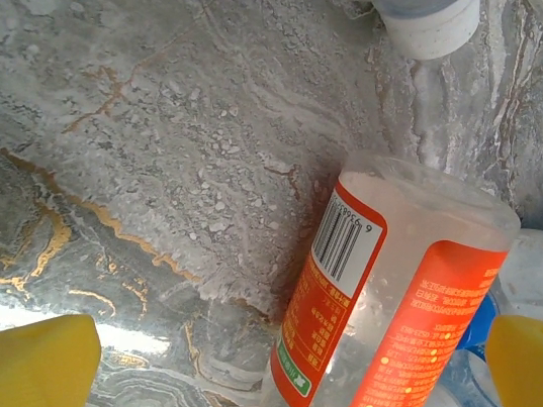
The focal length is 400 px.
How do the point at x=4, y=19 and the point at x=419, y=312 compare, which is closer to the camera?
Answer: point at x=4, y=19
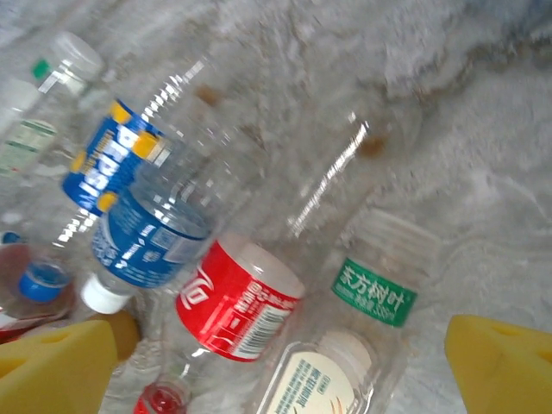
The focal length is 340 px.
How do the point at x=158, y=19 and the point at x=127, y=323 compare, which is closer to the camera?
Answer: point at x=127, y=323
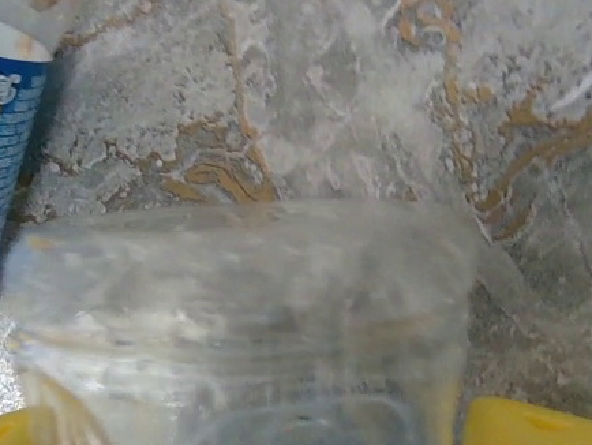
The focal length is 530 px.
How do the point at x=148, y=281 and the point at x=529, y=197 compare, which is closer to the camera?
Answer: point at x=529, y=197
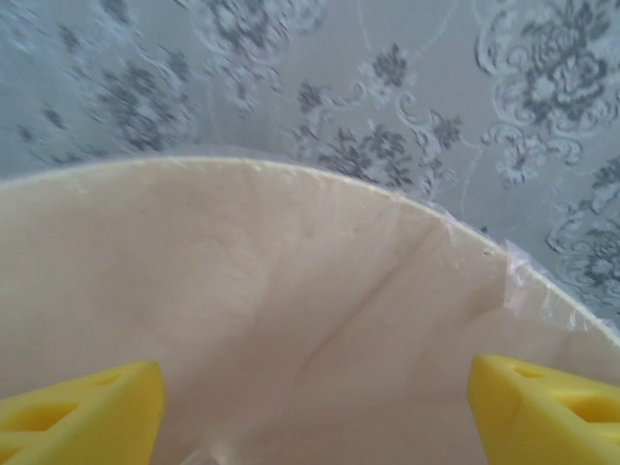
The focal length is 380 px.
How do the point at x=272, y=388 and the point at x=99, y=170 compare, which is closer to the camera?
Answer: point at x=99, y=170
